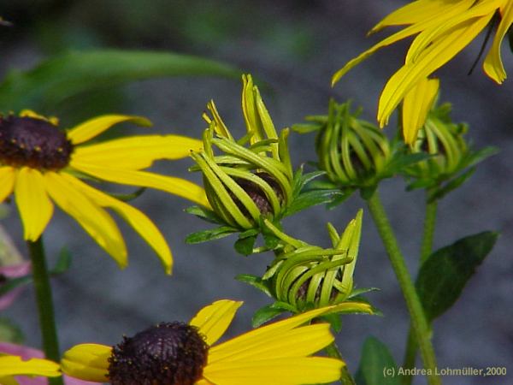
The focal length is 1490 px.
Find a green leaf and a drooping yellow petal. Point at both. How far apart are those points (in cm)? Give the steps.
Green leaf: at (451, 271), depth ≈ 28.8 cm
Drooping yellow petal: at (145, 181), depth ≈ 30.8 cm
Difference in the image plane ≈ 6.3 cm
Depth difference = 30.8 - 28.8 = 2.0 cm
Total distance = √(difference in the image plane² + depth difference²) = √(6.3² + 2.0²) = 6.6 cm
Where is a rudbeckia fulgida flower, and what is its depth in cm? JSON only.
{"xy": [246, 164], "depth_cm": 25.1}
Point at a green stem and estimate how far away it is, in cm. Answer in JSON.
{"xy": [424, 257], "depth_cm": 29.9}
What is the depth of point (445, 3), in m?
0.278
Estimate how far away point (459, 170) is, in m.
0.299
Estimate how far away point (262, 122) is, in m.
0.253
